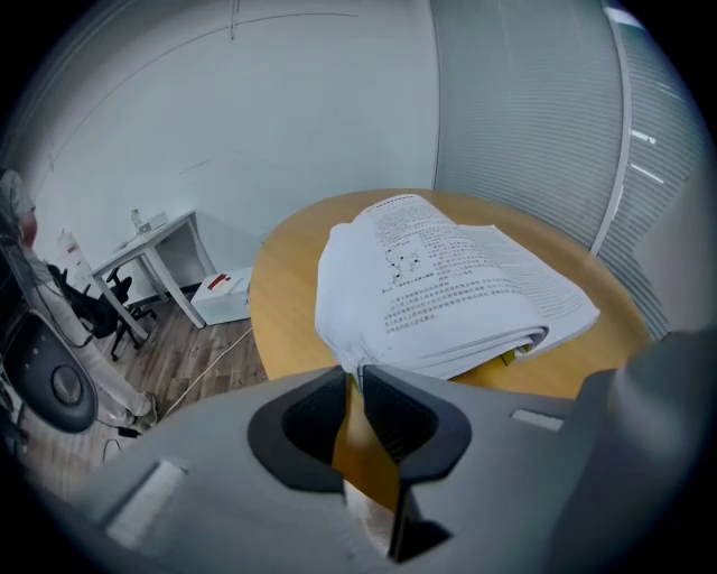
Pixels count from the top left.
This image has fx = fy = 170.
How far is pixel (413, 168) from me, looking through this camera? I need it in meters. Tell me briefly.
About 1.27 m.
At what distance from the camera does pixel (319, 160) appear? I need it in meters. Tell me briefly.
1.12 m or so.
What distance separates pixel (390, 175) from the camera? I need it in meters. Answer in a sentence.
That's 1.31 m.
Tell me how far into the scene pixel (315, 278) sits, measured from the camera. I need it in meters. Tell me briefly.
0.21 m or so.
Find the depth of pixel (478, 368). I need it in meters. Tell me briefly.
0.11 m, roughly.
What's the distance to pixel (240, 237) from the camera position? I need it in meters. Tell me briefly.
1.28 m from the camera.
What's the camera depth reading for pixel (360, 170)? I need it in meters. Tell me briefly.
Somewhere near 1.24 m.
